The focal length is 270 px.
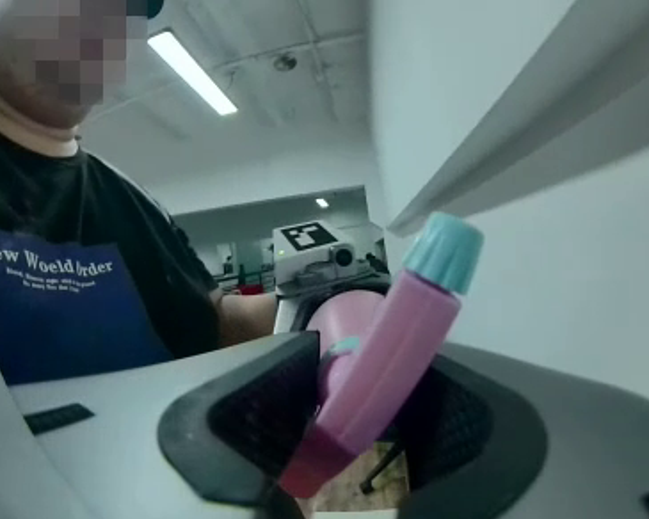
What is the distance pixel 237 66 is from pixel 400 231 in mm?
2326

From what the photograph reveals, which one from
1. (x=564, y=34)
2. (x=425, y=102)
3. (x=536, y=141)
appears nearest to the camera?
(x=564, y=34)

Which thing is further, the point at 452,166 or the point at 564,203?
the point at 452,166

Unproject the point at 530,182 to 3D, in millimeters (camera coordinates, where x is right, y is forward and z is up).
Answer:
(484, 501, 165)

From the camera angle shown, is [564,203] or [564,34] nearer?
[564,34]

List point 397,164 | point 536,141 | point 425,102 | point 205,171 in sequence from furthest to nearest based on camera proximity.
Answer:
1. point 205,171
2. point 397,164
3. point 425,102
4. point 536,141

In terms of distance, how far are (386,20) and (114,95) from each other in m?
3.353

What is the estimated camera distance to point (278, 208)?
19.931 ft

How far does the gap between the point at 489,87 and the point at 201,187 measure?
4020 millimetres

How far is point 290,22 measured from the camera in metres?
1.716

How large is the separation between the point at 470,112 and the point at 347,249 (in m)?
0.415

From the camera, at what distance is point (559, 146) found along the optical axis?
37.4 centimetres

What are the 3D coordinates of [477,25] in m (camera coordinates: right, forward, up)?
(0.256, 0.298, 0.387)

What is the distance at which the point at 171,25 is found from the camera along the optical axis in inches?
65.25

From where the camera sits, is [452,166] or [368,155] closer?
[452,166]

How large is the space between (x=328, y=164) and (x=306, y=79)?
1.100 metres

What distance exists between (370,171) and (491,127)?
2842mm

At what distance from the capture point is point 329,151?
3249 millimetres

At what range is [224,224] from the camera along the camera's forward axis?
6253mm

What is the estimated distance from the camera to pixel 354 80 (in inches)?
91.97

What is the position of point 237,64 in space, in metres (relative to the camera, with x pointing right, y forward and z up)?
(-0.838, 1.972, 1.716)

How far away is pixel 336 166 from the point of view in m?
3.235

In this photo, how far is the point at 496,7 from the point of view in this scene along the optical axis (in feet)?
0.761
